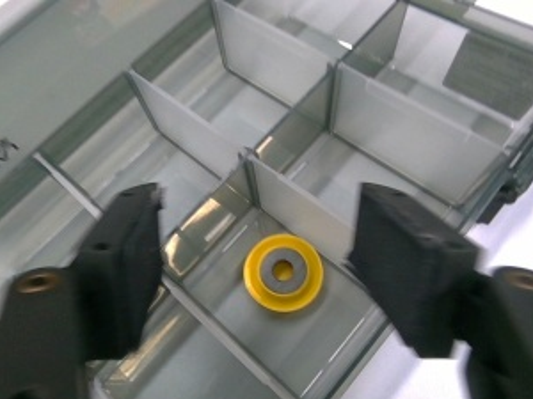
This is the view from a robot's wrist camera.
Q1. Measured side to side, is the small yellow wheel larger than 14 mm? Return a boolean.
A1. True

